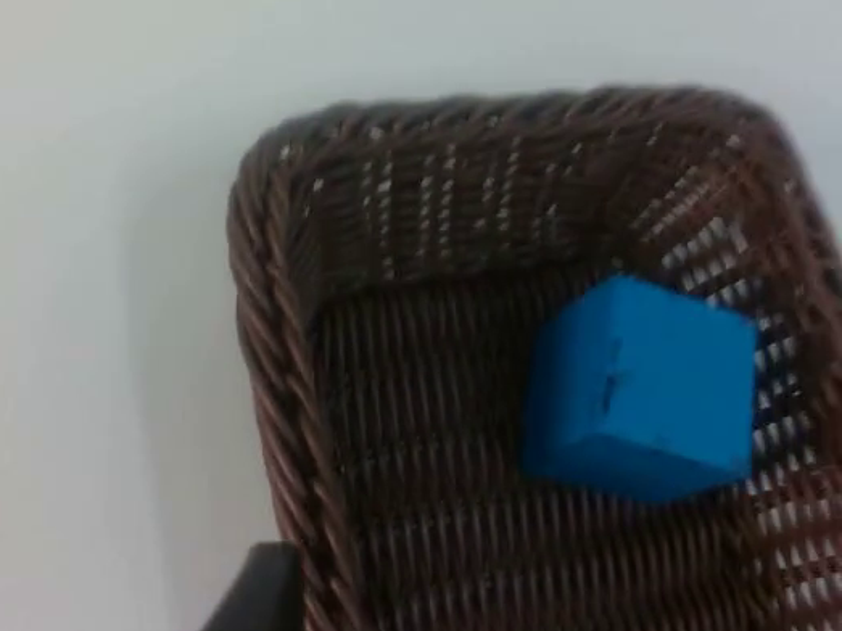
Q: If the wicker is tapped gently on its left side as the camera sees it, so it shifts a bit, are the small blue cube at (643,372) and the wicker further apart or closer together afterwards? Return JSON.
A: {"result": "closer together"}
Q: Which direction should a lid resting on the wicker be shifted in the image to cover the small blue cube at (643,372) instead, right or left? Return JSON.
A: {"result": "right"}
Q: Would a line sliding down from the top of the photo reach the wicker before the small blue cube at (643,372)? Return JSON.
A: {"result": "yes"}
